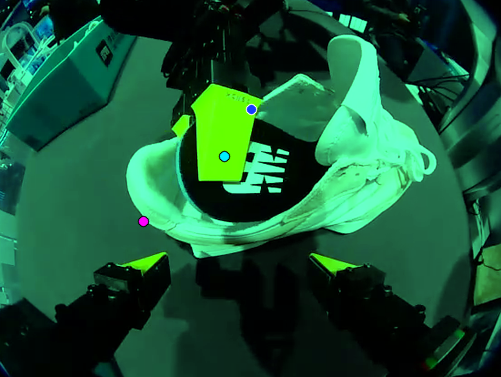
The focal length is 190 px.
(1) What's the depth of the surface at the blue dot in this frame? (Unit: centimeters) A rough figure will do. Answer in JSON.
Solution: {"result_cm": 8}
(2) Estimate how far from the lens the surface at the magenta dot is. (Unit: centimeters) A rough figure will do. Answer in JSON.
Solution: {"result_cm": 20}
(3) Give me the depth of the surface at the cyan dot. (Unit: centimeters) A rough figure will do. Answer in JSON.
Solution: {"result_cm": 8}
